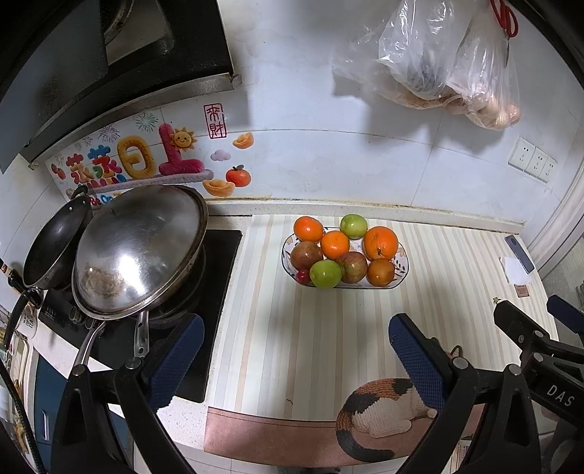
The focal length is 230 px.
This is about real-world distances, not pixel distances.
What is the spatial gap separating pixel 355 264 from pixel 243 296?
0.753 feet

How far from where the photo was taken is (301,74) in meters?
0.332

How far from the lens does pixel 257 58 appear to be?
309mm

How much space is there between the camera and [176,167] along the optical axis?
50.2 cm

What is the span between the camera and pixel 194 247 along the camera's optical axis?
0.332 meters

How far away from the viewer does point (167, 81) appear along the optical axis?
10.41 inches

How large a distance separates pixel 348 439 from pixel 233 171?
1.970ft

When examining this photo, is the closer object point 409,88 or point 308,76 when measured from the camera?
point 409,88

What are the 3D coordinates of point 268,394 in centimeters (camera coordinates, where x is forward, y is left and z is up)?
(31.2, 4.0, -26.5)

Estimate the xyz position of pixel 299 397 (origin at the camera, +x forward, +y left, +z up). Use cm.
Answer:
(30.9, -1.2, -26.7)

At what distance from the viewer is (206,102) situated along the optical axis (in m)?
0.377

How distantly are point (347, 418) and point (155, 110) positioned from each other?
28.02 inches

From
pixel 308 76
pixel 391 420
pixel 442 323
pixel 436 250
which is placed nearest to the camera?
pixel 391 420

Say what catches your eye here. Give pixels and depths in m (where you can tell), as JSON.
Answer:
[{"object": "wok", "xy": [57, 244]}, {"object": "big orange", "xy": [380, 243], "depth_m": 0.427}, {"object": "smaller orange", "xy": [334, 244], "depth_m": 0.457}, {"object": "small red fruit", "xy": [303, 276], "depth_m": 0.415}, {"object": "green apple", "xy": [353, 226], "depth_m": 0.469}, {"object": "black hob", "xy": [220, 257], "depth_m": 0.502}]

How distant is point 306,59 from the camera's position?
1.011 feet

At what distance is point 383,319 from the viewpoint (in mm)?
395

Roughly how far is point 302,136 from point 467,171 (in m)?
0.424
